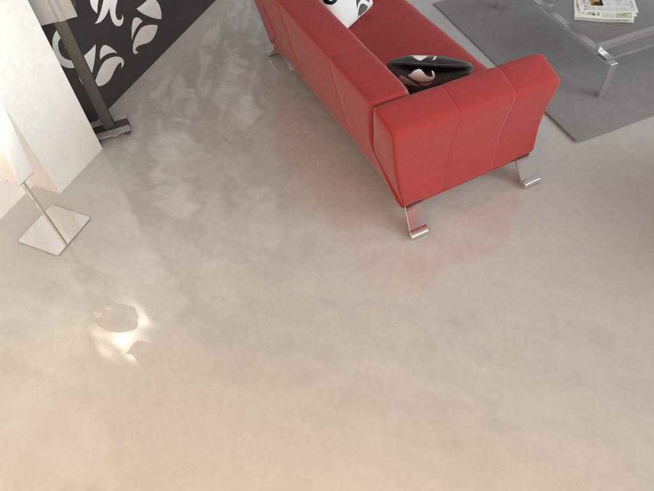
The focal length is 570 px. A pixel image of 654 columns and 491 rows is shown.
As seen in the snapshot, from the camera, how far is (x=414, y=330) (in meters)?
2.58

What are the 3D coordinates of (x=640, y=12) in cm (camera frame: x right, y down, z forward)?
(193, -144, 350)

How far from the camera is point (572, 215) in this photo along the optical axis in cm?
292

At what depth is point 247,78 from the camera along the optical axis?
3823 mm

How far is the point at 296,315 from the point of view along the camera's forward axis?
8.74 ft

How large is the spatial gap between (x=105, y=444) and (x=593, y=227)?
98.3 inches

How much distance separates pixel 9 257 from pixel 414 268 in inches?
83.5

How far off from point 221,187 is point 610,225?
2.08m

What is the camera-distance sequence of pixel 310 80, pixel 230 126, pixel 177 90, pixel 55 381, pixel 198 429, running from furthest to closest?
pixel 177 90 > pixel 230 126 > pixel 310 80 > pixel 55 381 > pixel 198 429

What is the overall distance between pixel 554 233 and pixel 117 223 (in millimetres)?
2303

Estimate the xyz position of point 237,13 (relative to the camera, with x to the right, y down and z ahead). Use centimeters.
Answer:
(-68, -178, 435)

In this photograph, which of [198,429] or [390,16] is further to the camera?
[390,16]

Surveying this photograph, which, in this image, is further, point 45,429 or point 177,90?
point 177,90

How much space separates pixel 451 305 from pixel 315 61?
1.42 metres

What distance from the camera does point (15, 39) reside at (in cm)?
273

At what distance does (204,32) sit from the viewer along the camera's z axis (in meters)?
4.20

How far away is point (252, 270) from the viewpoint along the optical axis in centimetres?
284

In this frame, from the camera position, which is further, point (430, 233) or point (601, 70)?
point (601, 70)

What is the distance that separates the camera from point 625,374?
2387 mm

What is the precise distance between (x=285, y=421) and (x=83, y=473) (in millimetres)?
830

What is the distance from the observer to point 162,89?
3.81 m

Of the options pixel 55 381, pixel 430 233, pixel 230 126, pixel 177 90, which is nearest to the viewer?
pixel 55 381

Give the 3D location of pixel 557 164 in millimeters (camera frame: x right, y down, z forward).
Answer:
(1286, -450, 3154)
